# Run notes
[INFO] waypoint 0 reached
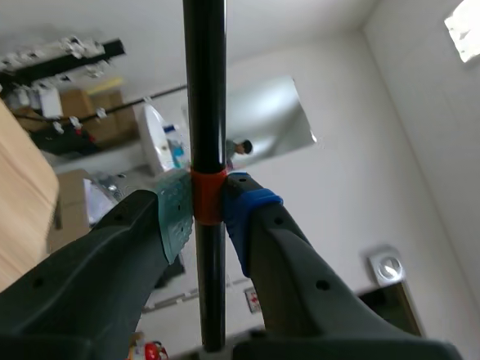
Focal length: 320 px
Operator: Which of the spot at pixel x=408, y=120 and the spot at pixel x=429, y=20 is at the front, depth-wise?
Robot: For the spot at pixel x=408, y=120 versus the spot at pixel x=429, y=20, closer to the camera is the spot at pixel x=429, y=20.
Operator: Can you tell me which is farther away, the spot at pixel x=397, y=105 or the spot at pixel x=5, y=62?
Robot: Comparing the spot at pixel x=397, y=105 with the spot at pixel x=5, y=62, the object at greater depth is the spot at pixel x=397, y=105.
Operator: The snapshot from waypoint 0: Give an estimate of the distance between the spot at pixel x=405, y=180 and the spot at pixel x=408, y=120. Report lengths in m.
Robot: Measured point to point, the spot at pixel x=405, y=180 and the spot at pixel x=408, y=120 are 0.47 m apart.
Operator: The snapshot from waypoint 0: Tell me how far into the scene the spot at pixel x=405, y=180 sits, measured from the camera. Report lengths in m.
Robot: The range from the camera to the spot at pixel x=405, y=180 is 2.49 m.
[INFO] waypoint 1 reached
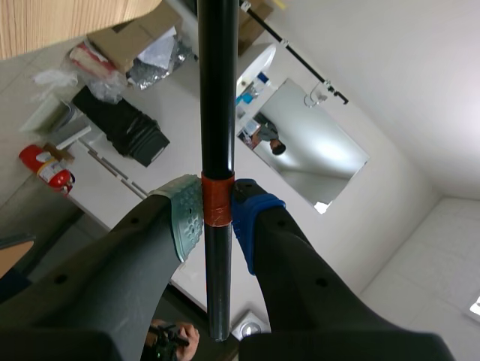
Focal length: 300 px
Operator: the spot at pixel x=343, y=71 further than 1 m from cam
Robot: yes
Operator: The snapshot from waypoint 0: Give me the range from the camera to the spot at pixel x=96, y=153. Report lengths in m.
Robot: The spot at pixel x=96, y=153 lies at roughly 2.36 m from the camera.
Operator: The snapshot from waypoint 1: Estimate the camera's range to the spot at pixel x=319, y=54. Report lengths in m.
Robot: Relative to the camera, the spot at pixel x=319, y=54 sits at a depth of 2.08 m.
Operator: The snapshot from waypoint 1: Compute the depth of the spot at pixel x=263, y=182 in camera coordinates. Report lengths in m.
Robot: The distance between the camera and the spot at pixel x=263, y=182 comes out to 2.28 m.
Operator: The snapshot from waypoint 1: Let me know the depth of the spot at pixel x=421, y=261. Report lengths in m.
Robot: The estimated depth of the spot at pixel x=421, y=261 from the camera is 2.12 m.
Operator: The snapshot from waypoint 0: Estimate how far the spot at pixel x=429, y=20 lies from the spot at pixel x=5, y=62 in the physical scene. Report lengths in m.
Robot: The 3D distance between the spot at pixel x=5, y=62 and the spot at pixel x=429, y=20 comes to 2.34 m.
